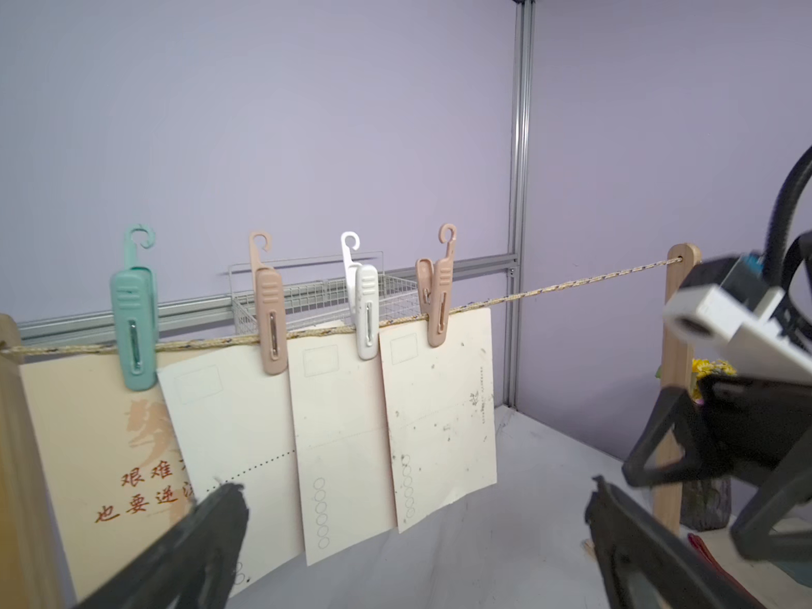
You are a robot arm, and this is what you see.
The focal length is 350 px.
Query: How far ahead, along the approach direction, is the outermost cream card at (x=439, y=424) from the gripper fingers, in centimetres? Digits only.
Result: 12.9
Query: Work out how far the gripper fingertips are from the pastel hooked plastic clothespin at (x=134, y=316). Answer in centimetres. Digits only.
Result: 15.2
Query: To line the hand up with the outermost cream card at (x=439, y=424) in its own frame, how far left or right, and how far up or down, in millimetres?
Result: 12 right, 100 down
